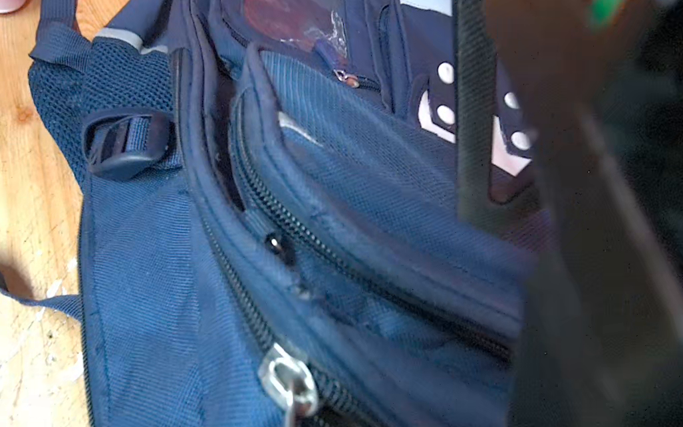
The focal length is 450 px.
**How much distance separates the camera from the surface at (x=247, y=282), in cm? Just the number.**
11.3

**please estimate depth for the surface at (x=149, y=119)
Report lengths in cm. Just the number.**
20.1

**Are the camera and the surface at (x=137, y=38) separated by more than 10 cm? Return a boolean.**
true

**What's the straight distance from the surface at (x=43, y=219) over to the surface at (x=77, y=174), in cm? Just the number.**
3.4

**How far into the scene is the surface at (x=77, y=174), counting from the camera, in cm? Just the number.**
27.2

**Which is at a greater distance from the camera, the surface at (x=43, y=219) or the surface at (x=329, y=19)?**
surface at (x=329, y=19)

